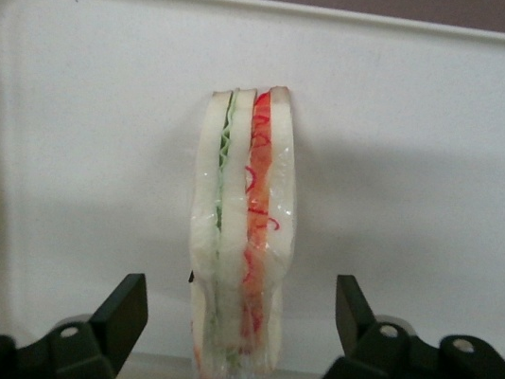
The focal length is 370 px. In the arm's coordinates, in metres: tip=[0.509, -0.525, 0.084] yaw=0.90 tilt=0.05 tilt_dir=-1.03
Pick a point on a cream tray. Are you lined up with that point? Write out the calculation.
Cream tray: pixel (420, 171)
Where the gripper would land: (243, 283)
Gap right in the image: about 0.106 m
Gap up in the image: about 0.033 m
Image right, in the arm's axes = (cos(yaw), sin(yaw)) = (cos(0.90), sin(0.90)) = (0.622, 0.783)
Image up, in the arm's axes = (-sin(yaw), cos(yaw)) = (-0.783, 0.622)
Move = gap right * image right + gap up * image up = 0.106 * (0.622, 0.783) + 0.033 * (-0.783, 0.622) = (0.040, 0.104) m
Target = tip + move = (0.509, -0.525) + (0.040, 0.104) = (0.549, -0.421) m
Length of the move = sqrt(0.040^2 + 0.104^2) = 0.111 m
Lined up (within 0.02 m)? 0.111 >= 0.02, so no
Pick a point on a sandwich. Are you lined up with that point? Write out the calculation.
Sandwich: pixel (245, 218)
Where the gripper would land: (243, 283)
Gap right in the image: about 0.000 m
Gap up in the image: about 0.028 m
Image right, in the arm's axes = (cos(yaw), sin(yaw)) = (cos(0.90), sin(0.90)) = (0.622, 0.783)
Image up, in the arm's axes = (-sin(yaw), cos(yaw)) = (-0.783, 0.622)
Move = gap right * image right + gap up * image up = 0.000 * (0.622, 0.783) + 0.028 * (-0.783, 0.622) = (-0.022, 0.017) m
Target = tip + move = (0.509, -0.525) + (-0.022, 0.017) = (0.487, -0.508) m
Length of the move = sqrt((-0.022)^2 + 0.017^2) = 0.028 m
Lined up (within 0.02 m)? 0.028 >= 0.02, so no
